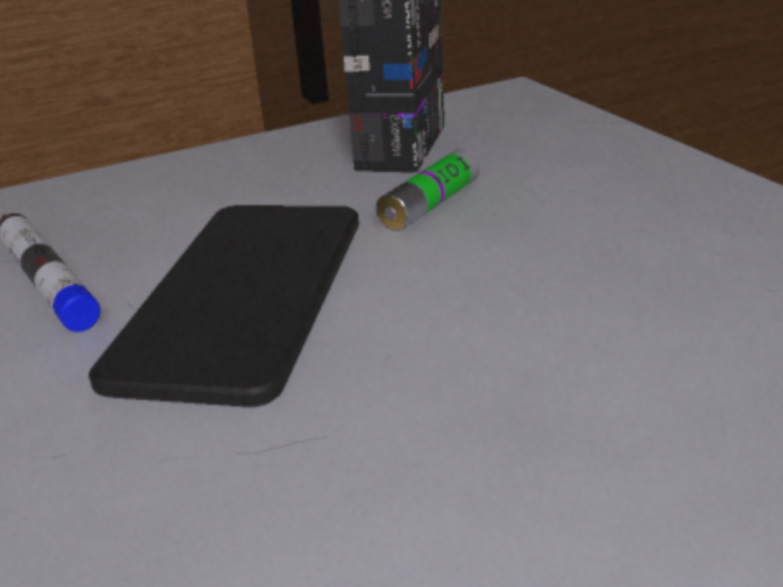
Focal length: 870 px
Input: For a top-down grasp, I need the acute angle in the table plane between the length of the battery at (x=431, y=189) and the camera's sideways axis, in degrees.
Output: 55
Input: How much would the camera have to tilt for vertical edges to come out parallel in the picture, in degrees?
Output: 30
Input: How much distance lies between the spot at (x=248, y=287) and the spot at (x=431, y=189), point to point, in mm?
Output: 108
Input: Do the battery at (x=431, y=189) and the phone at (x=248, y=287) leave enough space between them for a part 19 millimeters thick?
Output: no
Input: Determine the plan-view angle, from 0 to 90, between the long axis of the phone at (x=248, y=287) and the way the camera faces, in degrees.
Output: 12
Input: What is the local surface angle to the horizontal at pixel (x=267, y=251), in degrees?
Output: 0
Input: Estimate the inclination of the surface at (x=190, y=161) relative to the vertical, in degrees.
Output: 90
